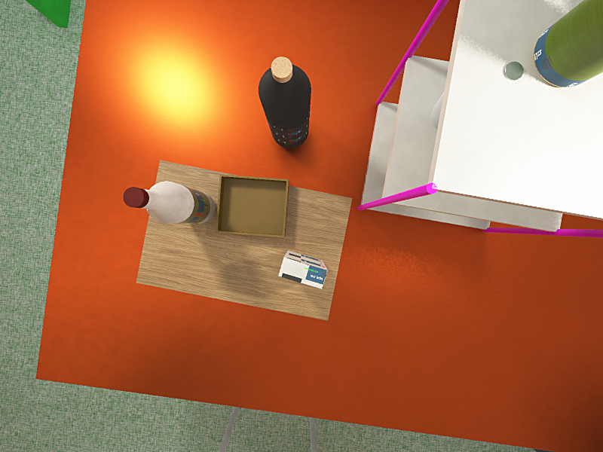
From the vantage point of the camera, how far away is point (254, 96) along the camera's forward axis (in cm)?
77.6

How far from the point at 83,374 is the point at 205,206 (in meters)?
0.513

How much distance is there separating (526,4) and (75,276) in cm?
95.4

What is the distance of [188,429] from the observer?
5.546 feet

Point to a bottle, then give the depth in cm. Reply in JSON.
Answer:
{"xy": [286, 102], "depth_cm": 51.9}

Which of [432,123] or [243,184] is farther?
[243,184]

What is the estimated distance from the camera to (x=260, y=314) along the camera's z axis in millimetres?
779

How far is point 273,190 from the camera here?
772 mm

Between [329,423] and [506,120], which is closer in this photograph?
[506,120]

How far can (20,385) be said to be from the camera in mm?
1692

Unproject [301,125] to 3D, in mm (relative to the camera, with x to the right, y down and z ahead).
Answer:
(1, -192, 627)

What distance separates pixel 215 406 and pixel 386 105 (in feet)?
5.425

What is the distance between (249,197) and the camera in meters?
0.772

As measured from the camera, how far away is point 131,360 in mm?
781

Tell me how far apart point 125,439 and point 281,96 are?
196.7cm

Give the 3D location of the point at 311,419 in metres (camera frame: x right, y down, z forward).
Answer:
(0.049, 0.932, 1.583)

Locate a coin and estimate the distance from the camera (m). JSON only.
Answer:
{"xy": [513, 71], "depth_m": 0.341}

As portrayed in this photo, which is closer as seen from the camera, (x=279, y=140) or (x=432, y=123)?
(x=432, y=123)

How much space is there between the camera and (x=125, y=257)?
2.558 feet

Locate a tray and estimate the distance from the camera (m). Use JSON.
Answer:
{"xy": [252, 206], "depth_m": 0.772}
